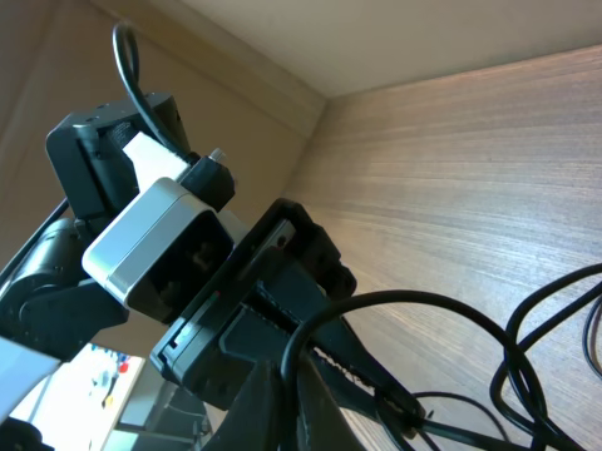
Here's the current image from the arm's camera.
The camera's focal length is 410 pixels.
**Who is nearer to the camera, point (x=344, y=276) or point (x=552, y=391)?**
Point (x=344, y=276).

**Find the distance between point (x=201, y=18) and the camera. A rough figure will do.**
Roughly 88 cm.

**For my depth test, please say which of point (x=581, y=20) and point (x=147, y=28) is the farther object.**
Point (x=147, y=28).

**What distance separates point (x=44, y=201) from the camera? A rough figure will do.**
Roughly 85 cm.

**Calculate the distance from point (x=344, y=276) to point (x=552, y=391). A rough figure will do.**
Roughly 26 cm.

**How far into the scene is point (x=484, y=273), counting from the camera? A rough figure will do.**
Roughly 46 cm.

